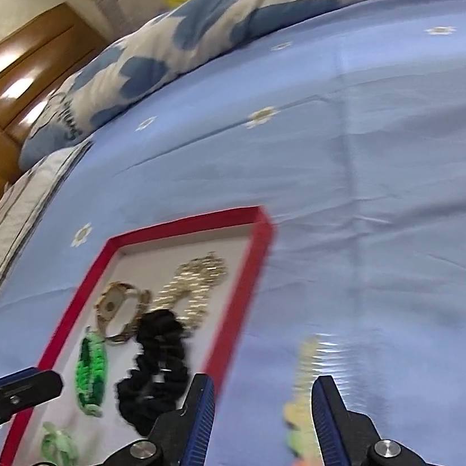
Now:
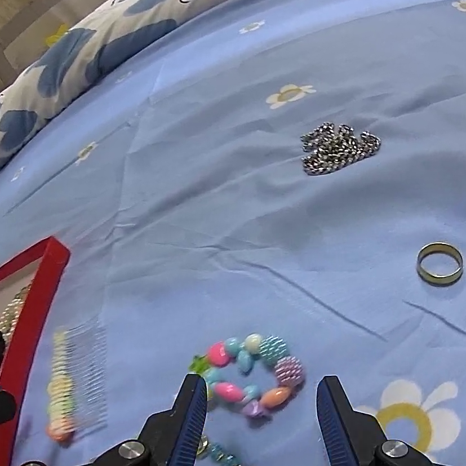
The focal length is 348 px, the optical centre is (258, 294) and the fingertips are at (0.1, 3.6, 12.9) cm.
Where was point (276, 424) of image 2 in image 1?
out of view
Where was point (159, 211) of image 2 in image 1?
[420, 216]
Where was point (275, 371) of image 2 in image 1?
out of view
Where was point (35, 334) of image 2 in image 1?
[237, 328]
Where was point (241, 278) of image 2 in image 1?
out of view
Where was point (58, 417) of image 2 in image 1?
[313, 455]
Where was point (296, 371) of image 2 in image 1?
out of view
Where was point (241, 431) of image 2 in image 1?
out of view
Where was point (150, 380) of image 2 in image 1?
[461, 421]
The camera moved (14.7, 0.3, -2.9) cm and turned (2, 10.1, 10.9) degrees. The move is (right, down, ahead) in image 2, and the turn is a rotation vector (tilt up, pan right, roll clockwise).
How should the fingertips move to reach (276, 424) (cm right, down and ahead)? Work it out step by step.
In image 1: out of view, so can't triangulate
Depth by eye ≈ 14.5 cm
Right of the camera ≈ 0.8 cm
Down from the camera ≈ 5.7 cm
From the fingertips = (right, down, depth) - fingertips = (0.8, 5.7, 14.5) - (0.1, 3.6, 12.9) = (0.7, 2.1, 1.6) cm
Would closing now pinch that exact spot? no
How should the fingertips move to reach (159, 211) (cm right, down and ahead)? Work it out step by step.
In image 1: (420, 216)
Lens distortion: too large to triangulate
Depth by eye ≈ 27.4 cm
Right of the camera ≈ -8.2 cm
Down from the camera ≈ -6.9 cm
From the fingertips = (right, down, depth) - fingertips = (-8.2, -6.9, 27.4) - (0.1, 3.6, 12.9) = (-8.3, -10.5, 14.5) cm
Would closing now pinch that exact spot? no
